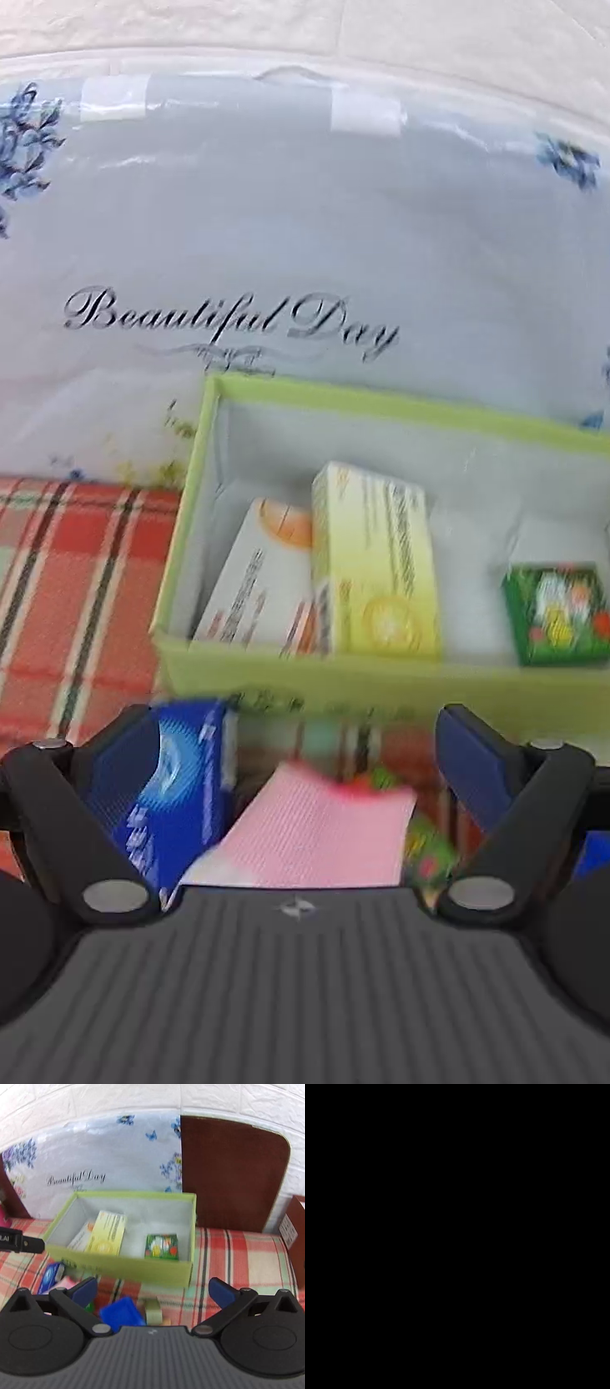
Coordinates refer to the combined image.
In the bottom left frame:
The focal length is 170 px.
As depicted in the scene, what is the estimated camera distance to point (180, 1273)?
251 millimetres

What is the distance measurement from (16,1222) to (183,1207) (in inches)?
22.53

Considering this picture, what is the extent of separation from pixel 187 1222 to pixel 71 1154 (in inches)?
11.52

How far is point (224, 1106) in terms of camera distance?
21.6 centimetres

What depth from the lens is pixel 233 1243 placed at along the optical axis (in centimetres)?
34.8

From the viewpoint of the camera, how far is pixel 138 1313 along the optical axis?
0.745ft

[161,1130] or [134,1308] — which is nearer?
[134,1308]

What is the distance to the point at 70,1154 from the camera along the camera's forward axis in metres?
0.307

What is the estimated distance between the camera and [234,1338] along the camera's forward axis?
4.7cm

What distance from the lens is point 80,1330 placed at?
0.171 feet

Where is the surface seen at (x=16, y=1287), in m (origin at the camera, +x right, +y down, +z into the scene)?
(-0.334, 0.124, 0.317)

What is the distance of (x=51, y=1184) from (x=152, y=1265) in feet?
1.090

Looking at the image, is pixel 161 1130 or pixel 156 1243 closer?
pixel 161 1130

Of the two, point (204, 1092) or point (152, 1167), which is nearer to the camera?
point (204, 1092)

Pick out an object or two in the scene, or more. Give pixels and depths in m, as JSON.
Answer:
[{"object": "small green packet", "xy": [162, 1246], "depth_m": 0.337}, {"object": "pale green block", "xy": [152, 1310], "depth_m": 0.229}, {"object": "yellow medicine box", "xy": [108, 1236], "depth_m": 0.352}, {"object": "light green box", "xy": [128, 1269], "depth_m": 0.276}, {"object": "brown headboard", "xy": [234, 1175], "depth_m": 0.289}, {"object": "white-and-orange box", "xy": [80, 1236], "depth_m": 0.377}]

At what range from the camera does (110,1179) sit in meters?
0.343

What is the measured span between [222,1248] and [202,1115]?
0.262m

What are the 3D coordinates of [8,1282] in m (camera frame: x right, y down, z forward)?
(-0.372, 0.119, 0.326)
